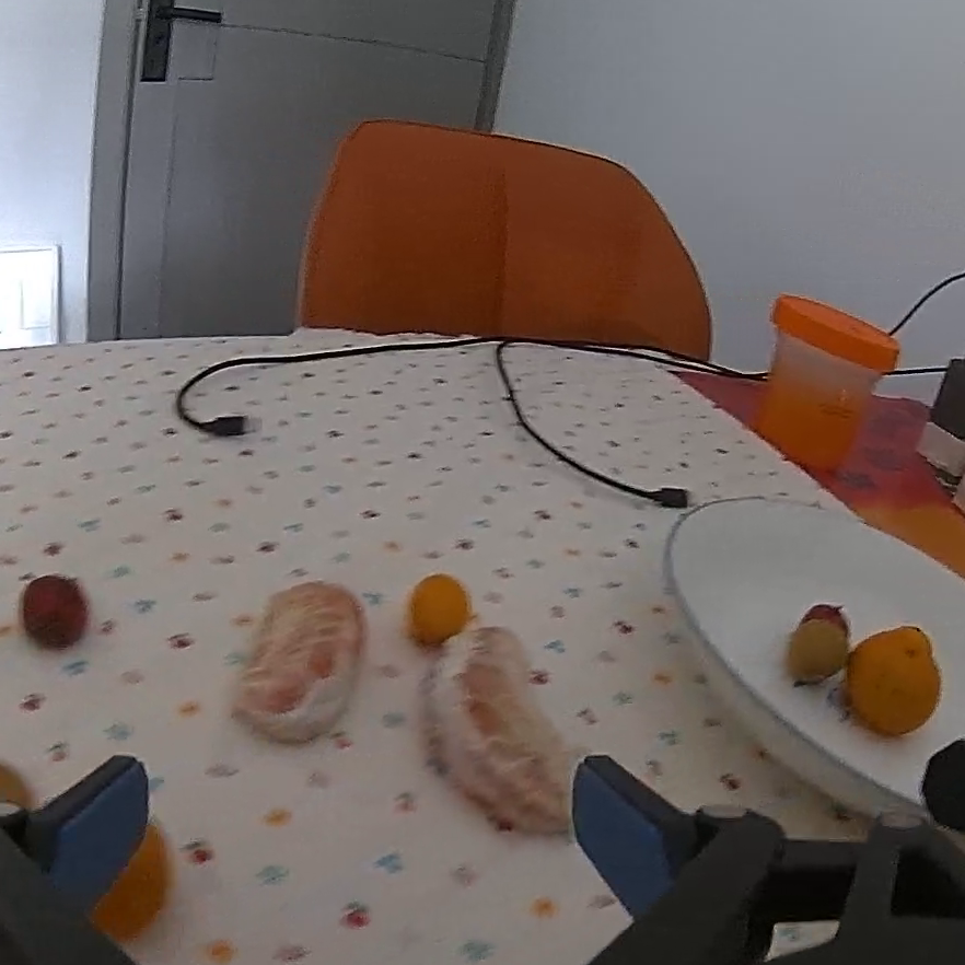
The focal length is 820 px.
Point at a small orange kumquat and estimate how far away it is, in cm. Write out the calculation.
Pixel: (441, 609)
Edges: (407, 634), (464, 587)
Apparent size = √((464 − 407)² + (634 − 587)²) = 74 px
Physical size ≈ 2.7 cm
Distance = focal length × physical size / apparent size = 820 × 2.7 / 74 = 29.9 cm
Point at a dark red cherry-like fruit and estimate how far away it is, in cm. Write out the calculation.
Pixel: (55, 609)
Edges: (54, 574), (54, 651)
Apparent size = 651 − 574 = 77 px
Physical size ≈ 2.6 cm
Distance = focal length × physical size / apparent size = 820 × 2.6 / 77 = 27.7 cm
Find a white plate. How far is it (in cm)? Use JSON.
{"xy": [736, 546], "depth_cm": 34.2}
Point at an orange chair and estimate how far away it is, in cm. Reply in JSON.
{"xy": [501, 251], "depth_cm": 81.8}
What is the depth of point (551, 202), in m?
0.812
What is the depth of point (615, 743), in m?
0.269
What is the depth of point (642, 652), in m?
0.313
